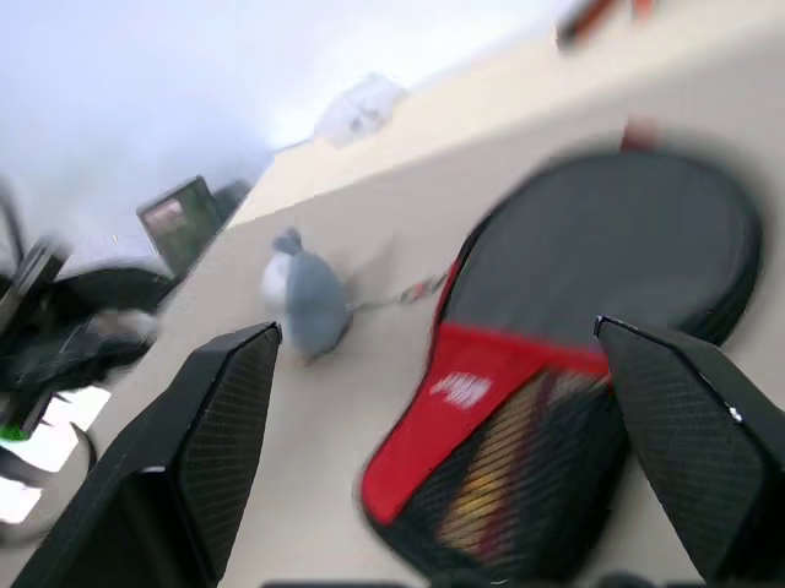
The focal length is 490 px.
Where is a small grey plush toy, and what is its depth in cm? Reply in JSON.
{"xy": [301, 287], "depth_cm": 34.1}
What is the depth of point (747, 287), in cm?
20.1
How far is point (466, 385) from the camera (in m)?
0.249
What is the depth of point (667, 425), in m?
0.080
